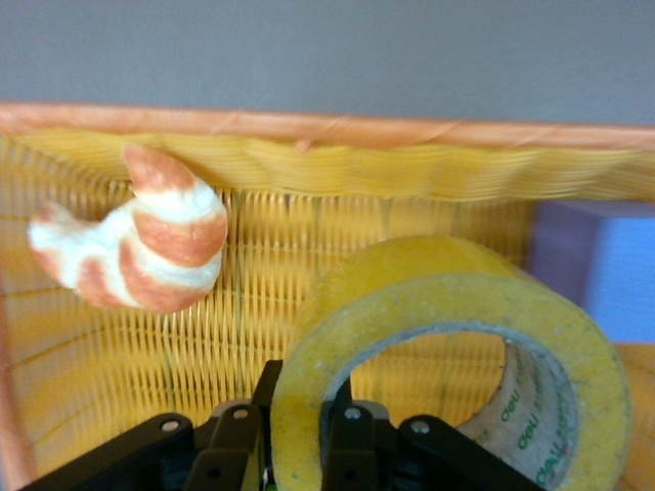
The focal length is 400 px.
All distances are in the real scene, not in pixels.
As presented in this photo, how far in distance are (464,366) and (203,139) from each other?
20.9cm

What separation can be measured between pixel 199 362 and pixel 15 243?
0.123 meters

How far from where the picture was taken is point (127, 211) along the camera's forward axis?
7.79 inches

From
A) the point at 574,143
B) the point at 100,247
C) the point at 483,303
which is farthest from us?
the point at 100,247

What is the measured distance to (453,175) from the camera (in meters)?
0.206

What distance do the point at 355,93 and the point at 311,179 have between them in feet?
0.195

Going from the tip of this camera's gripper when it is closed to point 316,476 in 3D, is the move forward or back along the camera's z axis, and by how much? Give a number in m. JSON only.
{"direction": "back", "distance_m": 0.038}

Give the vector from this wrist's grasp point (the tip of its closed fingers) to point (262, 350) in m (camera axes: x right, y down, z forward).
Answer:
(-0.034, 0.003, 0.095)

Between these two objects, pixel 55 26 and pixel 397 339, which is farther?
pixel 55 26

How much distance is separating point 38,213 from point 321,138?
15.1cm

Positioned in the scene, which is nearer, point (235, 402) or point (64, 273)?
point (235, 402)

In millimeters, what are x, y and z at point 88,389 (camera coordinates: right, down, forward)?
(-152, 88, 247)

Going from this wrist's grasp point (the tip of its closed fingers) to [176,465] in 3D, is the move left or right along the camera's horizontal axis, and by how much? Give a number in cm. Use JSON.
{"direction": "left", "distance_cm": 3.1}

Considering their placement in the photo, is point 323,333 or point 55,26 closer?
point 323,333

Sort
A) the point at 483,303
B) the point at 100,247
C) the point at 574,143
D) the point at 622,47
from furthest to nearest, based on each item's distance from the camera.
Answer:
the point at 622,47, the point at 100,247, the point at 574,143, the point at 483,303

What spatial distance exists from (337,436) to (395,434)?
0.020 metres

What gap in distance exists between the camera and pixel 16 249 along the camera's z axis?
20.2 centimetres

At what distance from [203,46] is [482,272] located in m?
0.205

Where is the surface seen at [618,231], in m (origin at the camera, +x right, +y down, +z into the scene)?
(0.129, -0.008, 0.176)

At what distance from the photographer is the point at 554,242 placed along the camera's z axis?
21.3 centimetres

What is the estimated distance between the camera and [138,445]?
0.101m

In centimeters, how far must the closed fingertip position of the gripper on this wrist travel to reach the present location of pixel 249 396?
11.9

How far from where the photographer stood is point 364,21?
8.73 inches

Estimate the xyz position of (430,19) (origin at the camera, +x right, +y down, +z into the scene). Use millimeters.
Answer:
(56, -129, 221)

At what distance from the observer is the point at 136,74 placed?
9.02 inches

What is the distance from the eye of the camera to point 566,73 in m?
0.227

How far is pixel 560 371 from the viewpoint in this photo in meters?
0.117
